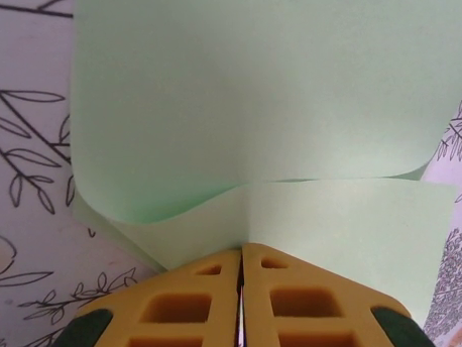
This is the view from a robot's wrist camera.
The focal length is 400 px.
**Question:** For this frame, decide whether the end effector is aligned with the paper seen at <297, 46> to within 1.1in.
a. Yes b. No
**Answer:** b

